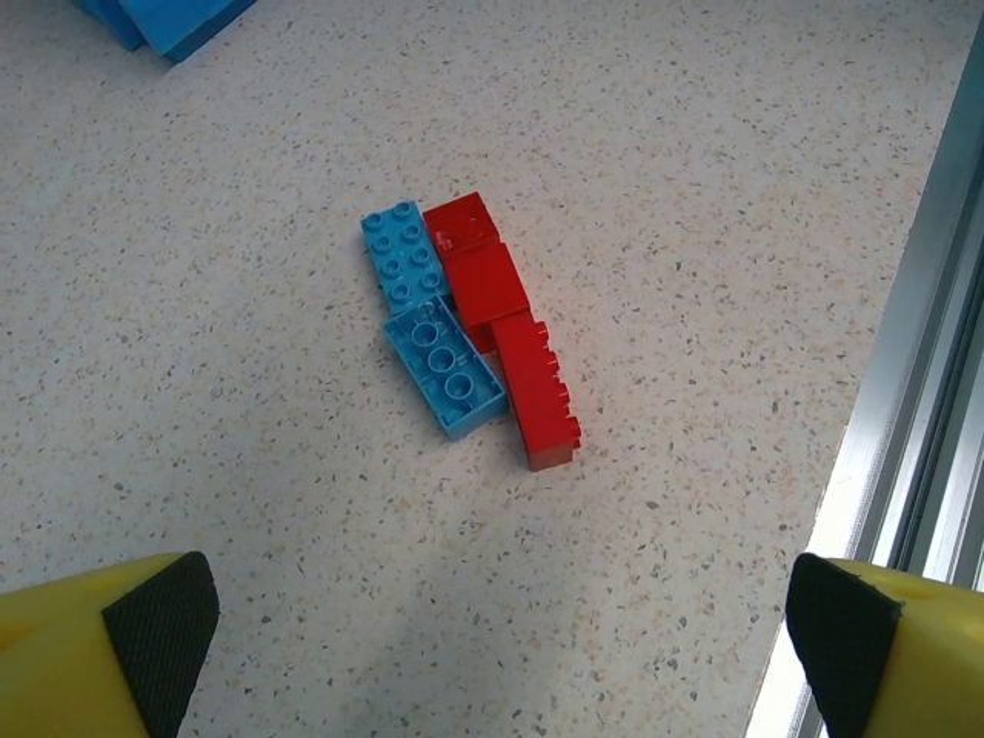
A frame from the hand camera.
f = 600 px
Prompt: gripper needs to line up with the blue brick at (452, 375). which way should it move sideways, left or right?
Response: left

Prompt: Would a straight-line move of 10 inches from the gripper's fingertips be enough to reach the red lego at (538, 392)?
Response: yes

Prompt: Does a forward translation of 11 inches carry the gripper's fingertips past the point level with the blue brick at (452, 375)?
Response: yes

